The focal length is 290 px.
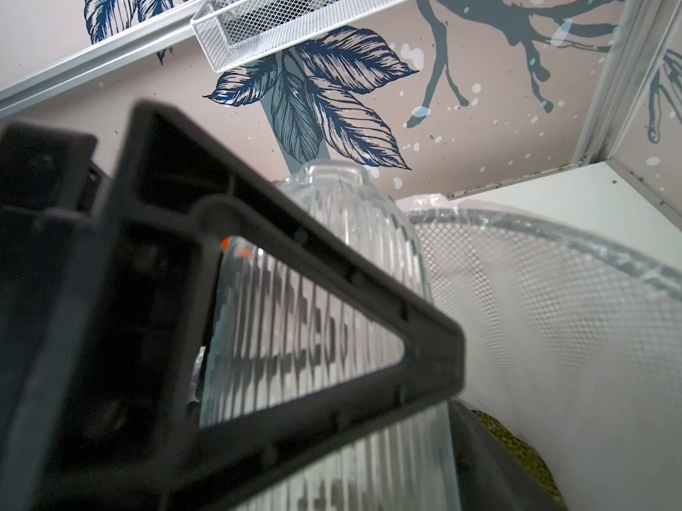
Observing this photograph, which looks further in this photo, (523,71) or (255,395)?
(523,71)

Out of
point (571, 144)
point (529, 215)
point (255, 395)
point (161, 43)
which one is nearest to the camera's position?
point (255, 395)

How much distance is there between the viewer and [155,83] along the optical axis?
16.81 inches

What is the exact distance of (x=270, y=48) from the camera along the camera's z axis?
324 millimetres

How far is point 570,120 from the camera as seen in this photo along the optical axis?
0.526m

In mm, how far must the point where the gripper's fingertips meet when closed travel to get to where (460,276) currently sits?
124

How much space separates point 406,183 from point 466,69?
203 millimetres

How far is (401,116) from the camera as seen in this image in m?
0.498

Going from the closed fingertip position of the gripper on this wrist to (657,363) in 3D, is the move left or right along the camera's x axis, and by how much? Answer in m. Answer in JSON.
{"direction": "right", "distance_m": 0.152}

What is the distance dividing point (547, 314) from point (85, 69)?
0.609 meters

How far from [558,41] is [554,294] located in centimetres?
45.7

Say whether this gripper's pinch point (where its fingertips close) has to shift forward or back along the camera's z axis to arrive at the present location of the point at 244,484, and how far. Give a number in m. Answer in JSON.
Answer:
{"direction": "back", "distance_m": 0.049}

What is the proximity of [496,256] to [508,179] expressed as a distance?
524 millimetres

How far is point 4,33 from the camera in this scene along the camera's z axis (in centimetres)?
36.7

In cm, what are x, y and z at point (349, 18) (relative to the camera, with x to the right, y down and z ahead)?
(0.8, -23.1, 29.8)

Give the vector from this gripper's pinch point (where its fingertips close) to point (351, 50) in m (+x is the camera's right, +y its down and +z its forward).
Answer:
(0.020, -0.333, 0.327)

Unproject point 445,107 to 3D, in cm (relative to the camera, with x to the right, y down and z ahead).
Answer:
(17.3, -23.2, 49.4)

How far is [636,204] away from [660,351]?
1.421 feet

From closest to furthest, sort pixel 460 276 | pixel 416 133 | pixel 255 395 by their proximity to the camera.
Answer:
pixel 255 395 → pixel 460 276 → pixel 416 133

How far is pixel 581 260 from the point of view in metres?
0.147

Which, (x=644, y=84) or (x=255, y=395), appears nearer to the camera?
(x=255, y=395)

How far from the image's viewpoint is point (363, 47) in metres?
0.421

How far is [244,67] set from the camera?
42.4 centimetres

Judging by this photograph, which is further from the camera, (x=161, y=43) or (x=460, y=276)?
(x=161, y=43)

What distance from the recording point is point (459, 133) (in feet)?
1.737

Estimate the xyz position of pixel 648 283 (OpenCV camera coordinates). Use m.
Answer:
(0.131, 0.011, 0.132)

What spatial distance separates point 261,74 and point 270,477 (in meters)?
0.498
